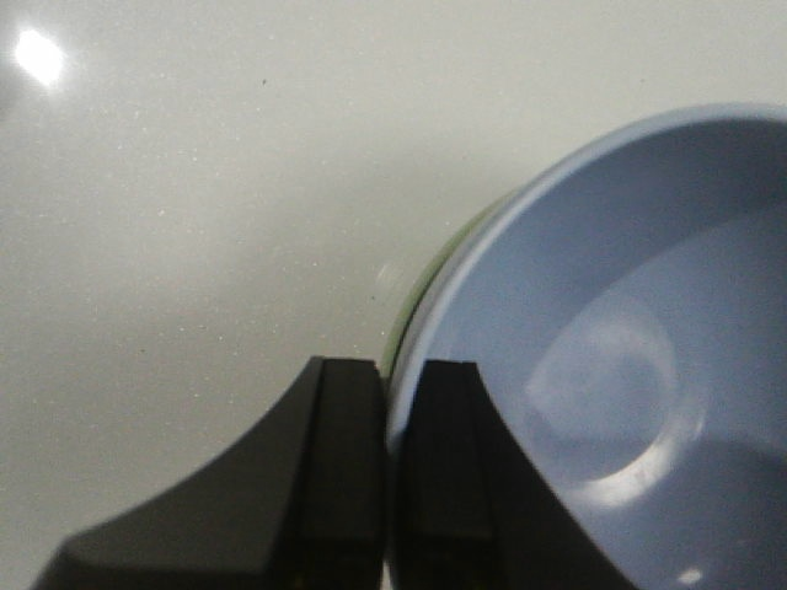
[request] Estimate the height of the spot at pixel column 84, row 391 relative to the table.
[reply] 0.0cm
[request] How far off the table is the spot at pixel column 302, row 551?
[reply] 13.1cm
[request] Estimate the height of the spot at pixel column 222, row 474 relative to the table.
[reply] 12.7cm
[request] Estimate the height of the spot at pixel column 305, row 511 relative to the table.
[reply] 12.8cm
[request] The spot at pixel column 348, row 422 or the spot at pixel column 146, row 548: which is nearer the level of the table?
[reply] the spot at pixel column 348, row 422
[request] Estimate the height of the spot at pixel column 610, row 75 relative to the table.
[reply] 0.0cm
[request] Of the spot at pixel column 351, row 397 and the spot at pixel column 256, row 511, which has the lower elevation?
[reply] the spot at pixel column 351, row 397
